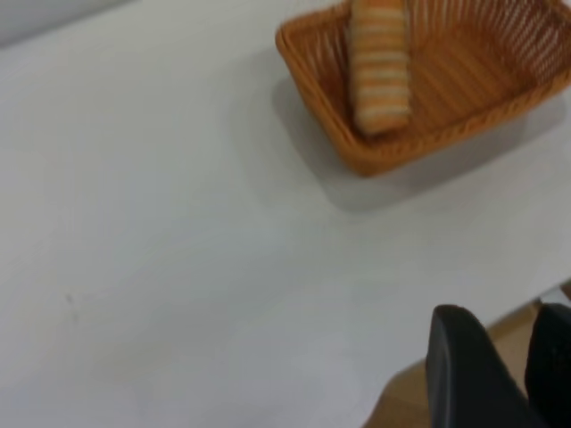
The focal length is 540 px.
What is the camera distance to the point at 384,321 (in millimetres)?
496

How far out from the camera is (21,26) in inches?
26.17

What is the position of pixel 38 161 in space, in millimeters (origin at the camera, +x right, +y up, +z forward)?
(-267, 62, 583)

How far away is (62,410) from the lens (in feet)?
1.52

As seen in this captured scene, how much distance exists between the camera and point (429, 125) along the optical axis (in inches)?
23.08

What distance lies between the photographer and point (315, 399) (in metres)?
0.47

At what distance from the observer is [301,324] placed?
49.6 cm

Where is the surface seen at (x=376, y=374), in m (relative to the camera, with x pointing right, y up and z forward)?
(0.073, -0.133, 0.474)

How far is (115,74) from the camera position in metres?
0.64

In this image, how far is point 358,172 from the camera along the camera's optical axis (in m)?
0.55

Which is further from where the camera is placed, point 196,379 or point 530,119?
point 530,119

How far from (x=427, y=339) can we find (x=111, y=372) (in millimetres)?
279

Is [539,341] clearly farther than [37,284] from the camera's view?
No

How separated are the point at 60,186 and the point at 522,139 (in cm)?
48.9

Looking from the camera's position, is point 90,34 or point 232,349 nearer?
point 232,349

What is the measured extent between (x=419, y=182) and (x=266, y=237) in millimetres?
170

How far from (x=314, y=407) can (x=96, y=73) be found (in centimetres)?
44.6

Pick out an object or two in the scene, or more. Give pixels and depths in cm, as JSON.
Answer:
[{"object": "basket", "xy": [419, 147], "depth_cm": 46.8}]
